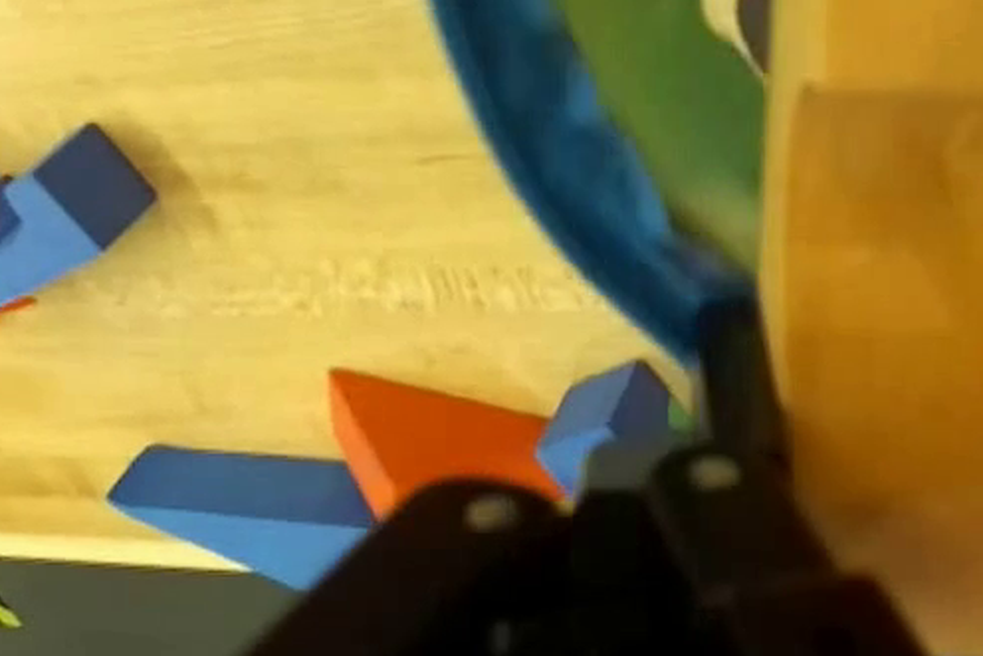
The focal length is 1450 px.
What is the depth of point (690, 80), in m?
0.18
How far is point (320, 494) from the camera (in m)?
0.59
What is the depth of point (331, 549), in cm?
58.2
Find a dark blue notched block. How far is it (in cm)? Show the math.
Location: (38, 224)
Opposite edges: (14, 178), (71, 271)
Apparent size = sqrt((71 - 14)**2 + (271 - 178)**2) = 109 px
Actual size ~ 3.8 cm
Depth = focal length * actual size / apparent size = 1450 * 3.8 / 109 = 50.6 cm
